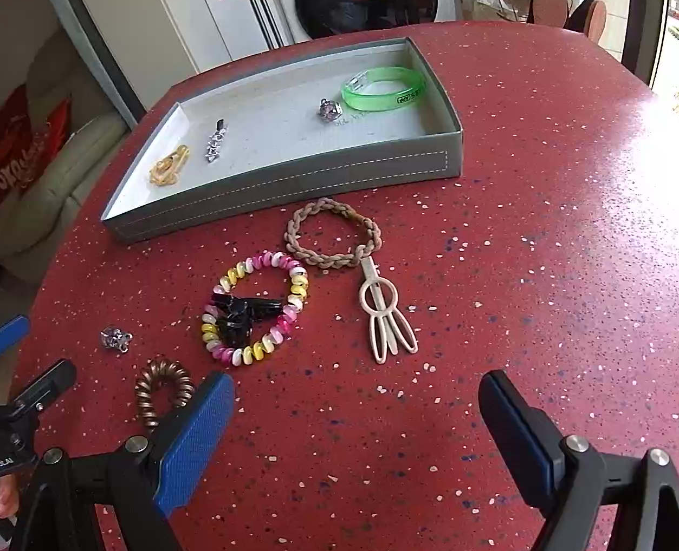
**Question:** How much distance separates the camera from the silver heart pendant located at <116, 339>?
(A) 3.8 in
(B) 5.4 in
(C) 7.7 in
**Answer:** C

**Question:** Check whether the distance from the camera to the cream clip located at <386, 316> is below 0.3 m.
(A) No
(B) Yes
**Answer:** B

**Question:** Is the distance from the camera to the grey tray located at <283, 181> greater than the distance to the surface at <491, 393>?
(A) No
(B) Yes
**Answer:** B

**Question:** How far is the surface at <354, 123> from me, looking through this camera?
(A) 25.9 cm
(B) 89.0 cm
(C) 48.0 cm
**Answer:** A

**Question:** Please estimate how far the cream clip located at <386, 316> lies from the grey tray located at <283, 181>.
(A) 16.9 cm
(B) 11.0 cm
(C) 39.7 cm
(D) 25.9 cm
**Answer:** B

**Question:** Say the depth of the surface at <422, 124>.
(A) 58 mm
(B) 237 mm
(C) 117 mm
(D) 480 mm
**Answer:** B

